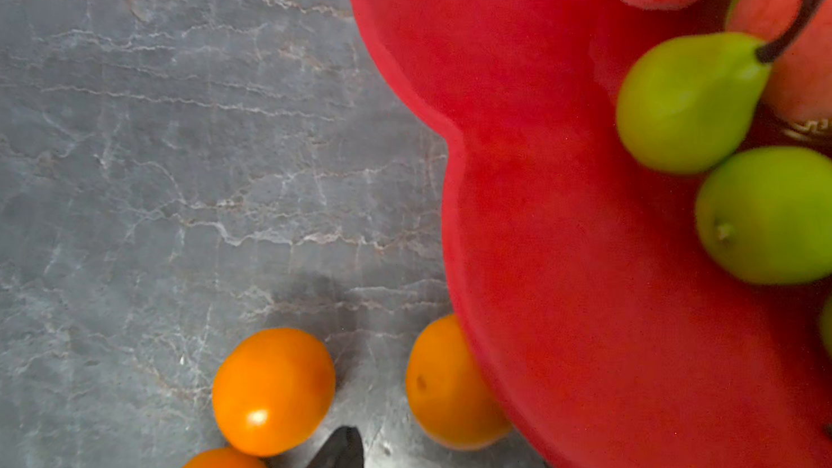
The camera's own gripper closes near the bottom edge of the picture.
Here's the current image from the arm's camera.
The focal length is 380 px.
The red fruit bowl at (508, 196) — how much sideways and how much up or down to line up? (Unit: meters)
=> Right by 0.011 m; up by 0.057 m.
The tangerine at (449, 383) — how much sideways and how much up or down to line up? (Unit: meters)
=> Left by 0.001 m; up by 0.015 m.
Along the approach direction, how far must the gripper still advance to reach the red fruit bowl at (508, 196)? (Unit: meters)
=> 0.013 m.
